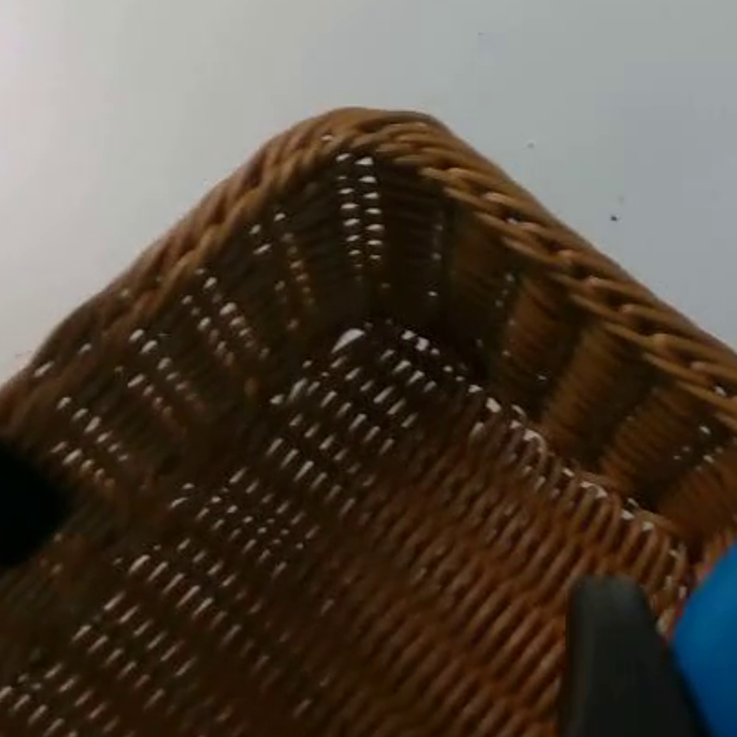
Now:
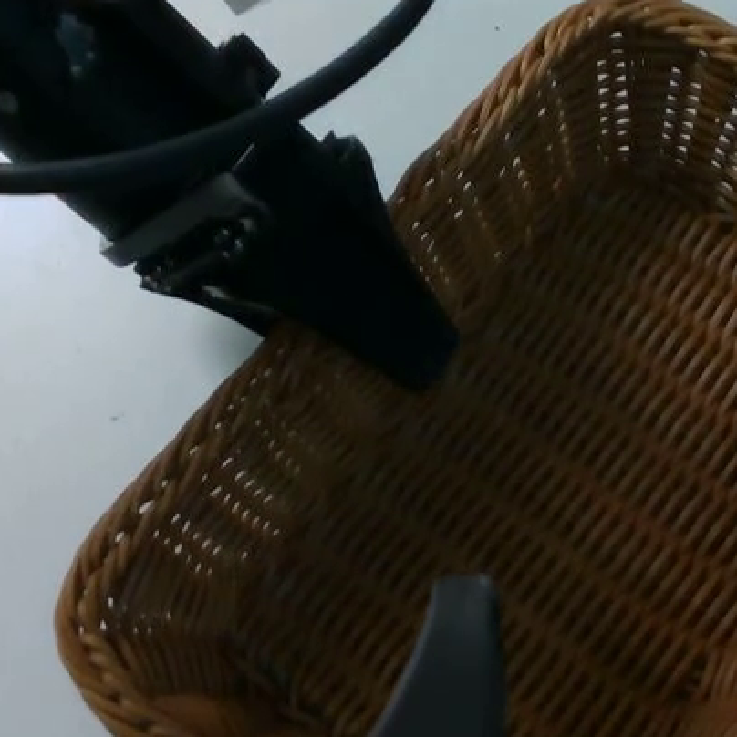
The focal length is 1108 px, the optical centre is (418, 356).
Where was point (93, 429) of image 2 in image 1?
out of view
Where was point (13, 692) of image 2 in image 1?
out of view
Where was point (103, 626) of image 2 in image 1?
out of view
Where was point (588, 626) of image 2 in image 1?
out of view
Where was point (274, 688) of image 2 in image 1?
out of view
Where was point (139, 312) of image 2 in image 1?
out of view
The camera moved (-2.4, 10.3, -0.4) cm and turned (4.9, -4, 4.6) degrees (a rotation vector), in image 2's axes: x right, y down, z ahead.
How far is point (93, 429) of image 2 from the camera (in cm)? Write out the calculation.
Match in image 1: out of view, so can't triangulate
Depth: about 40.9 cm
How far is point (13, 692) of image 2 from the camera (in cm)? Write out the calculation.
Match in image 1: out of view, so can't triangulate
Depth: about 37.1 cm
